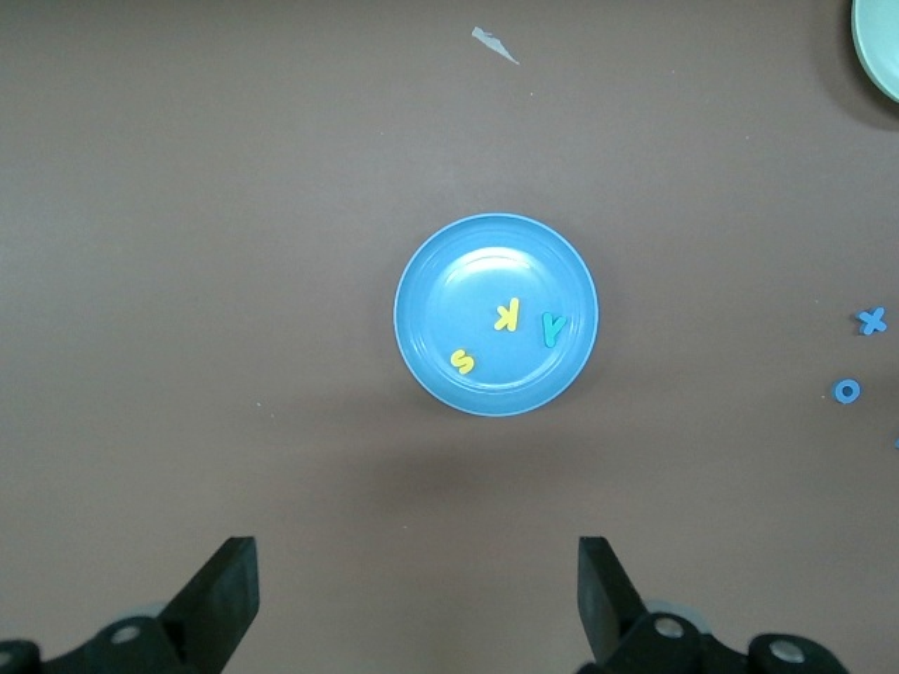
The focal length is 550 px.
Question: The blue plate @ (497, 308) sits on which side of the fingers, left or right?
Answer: Right.

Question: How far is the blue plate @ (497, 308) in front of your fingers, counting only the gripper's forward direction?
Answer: Around 38.6 cm to go.

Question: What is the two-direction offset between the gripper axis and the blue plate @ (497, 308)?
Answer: It's 5.3 cm right and 6.3 cm up.

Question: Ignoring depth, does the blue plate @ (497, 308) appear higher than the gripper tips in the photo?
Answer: Yes.

